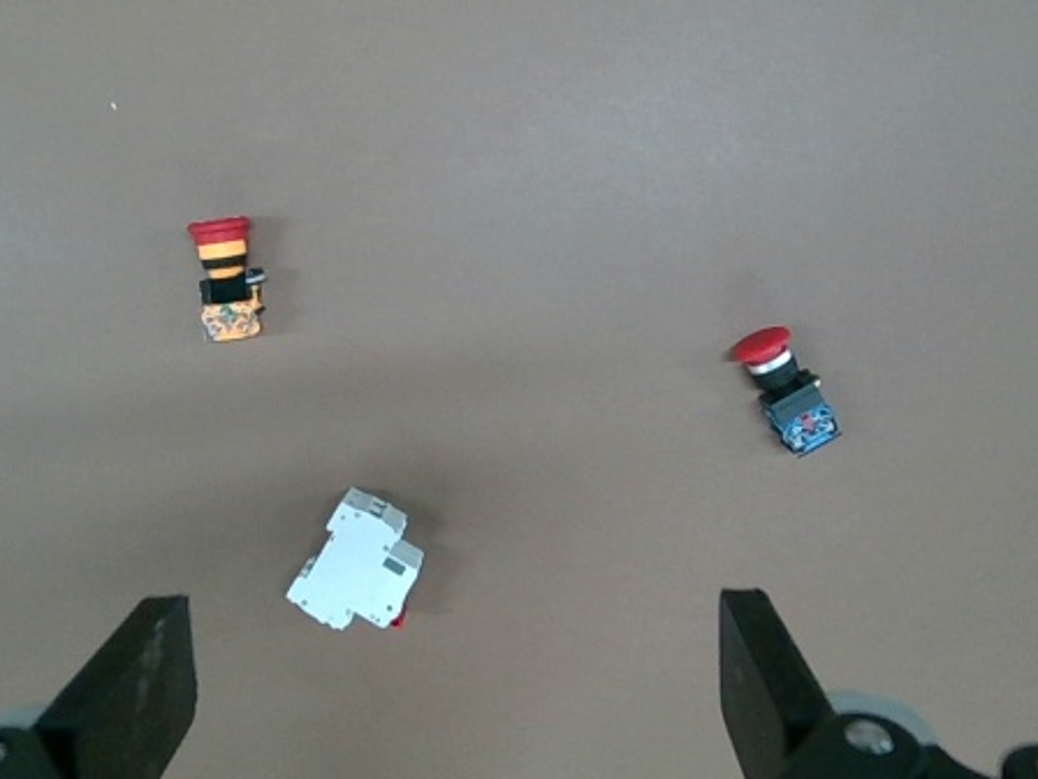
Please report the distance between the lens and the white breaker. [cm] 56.9
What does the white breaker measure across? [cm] 6.1
